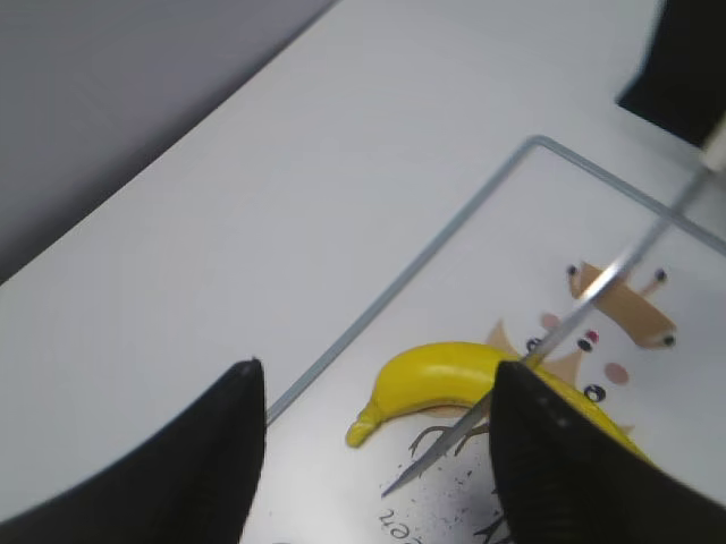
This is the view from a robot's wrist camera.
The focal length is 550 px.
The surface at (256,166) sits 16.9 in from the camera.
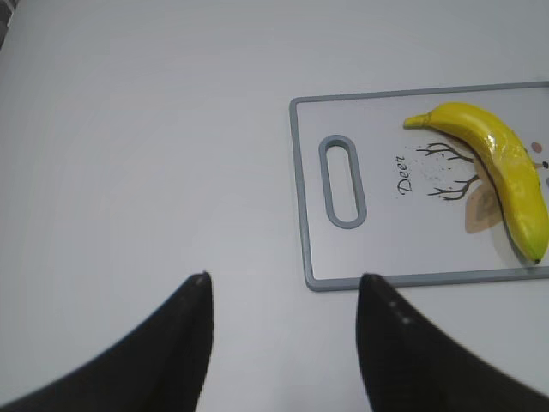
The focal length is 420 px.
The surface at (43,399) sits 2.5 in from the camera.
